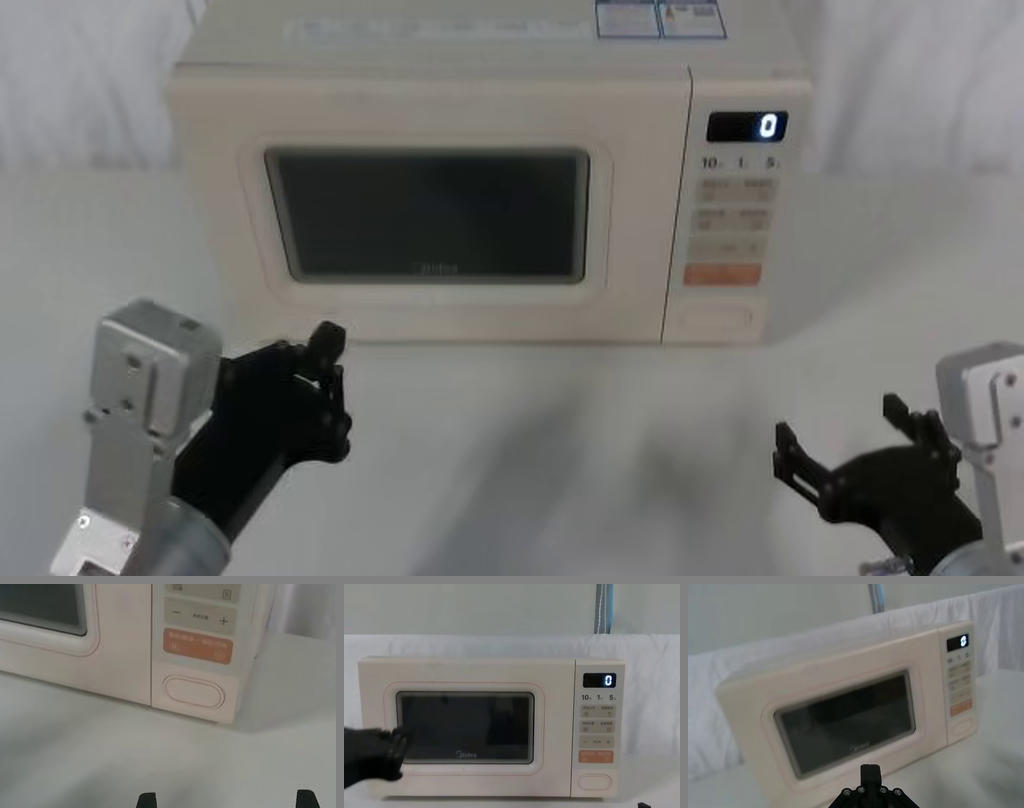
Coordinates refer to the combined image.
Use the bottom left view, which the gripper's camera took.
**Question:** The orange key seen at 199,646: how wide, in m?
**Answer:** 0.022 meters wide.

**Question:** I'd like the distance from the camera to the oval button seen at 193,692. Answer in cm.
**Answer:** Somewhere near 32.1 centimeters.

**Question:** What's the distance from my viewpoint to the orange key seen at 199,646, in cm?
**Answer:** 29.4 centimeters from the camera.

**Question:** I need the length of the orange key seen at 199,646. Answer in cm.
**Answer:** My estimate is 5.9 centimeters.

